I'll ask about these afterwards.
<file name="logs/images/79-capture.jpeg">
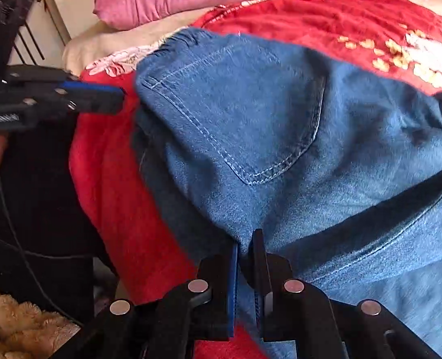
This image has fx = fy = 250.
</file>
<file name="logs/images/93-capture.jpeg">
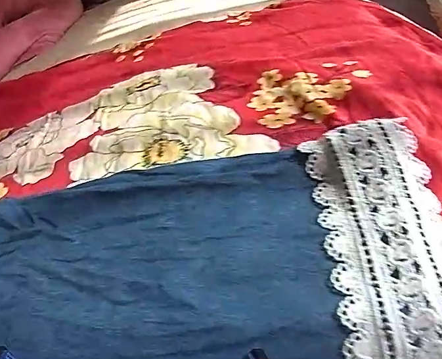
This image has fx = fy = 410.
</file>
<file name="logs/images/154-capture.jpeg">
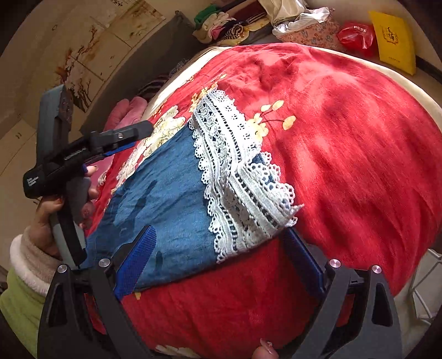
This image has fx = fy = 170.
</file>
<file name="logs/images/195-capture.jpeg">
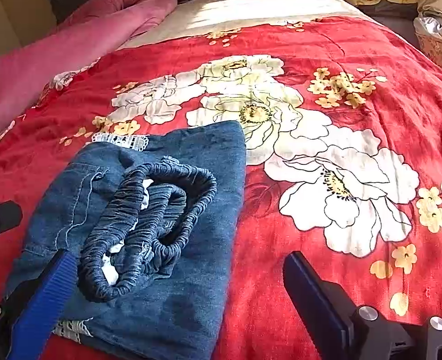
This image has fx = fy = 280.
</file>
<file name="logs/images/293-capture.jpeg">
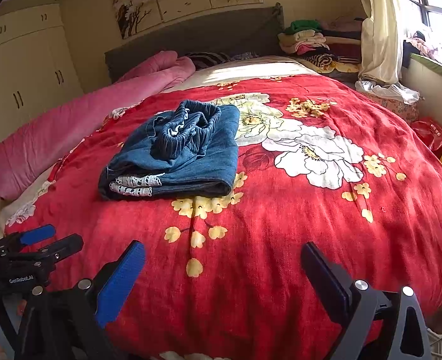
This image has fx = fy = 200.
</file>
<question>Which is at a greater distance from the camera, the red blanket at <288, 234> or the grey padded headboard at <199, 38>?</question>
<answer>the grey padded headboard</answer>
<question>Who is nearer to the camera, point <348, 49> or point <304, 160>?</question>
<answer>point <304, 160></answer>
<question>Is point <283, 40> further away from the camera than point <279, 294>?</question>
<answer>yes</answer>
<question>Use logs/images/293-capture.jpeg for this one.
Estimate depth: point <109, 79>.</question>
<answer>2160 millimeters</answer>
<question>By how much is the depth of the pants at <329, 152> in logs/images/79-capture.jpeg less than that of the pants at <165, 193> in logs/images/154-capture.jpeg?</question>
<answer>63 millimeters</answer>
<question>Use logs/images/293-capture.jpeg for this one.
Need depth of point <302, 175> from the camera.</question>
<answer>211 millimeters</answer>
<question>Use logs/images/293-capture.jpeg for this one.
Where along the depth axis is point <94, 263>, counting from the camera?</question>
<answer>176 millimeters</answer>
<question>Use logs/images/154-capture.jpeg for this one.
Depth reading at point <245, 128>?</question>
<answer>170 millimeters</answer>
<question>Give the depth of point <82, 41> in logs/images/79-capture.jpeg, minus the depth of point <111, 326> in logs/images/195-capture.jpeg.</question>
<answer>509 millimeters</answer>
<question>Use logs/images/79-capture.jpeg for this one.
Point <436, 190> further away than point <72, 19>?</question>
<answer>no</answer>
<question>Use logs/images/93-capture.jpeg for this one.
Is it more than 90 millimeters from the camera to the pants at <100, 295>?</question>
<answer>yes</answer>
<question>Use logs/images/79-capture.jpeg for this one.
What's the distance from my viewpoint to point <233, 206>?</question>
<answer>121 millimeters</answer>
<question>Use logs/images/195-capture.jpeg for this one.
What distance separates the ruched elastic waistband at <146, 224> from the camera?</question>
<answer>180 millimeters</answer>
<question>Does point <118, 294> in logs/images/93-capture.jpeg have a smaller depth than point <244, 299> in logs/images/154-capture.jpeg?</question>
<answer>no</answer>
